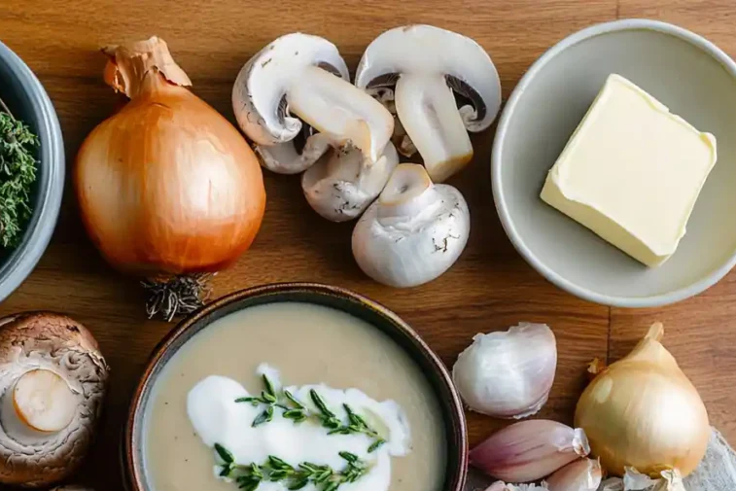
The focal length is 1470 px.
Input: Does the yellow onion at (166, 180) fit in 200 mm of space side to side? Write 1 for yes and 0 for no.
Output: 1
Input: Tell which of the thyme sprig at (290, 473) and the yellow onion at (166, 180) is physically bigger.
Output: The yellow onion is the bigger object.
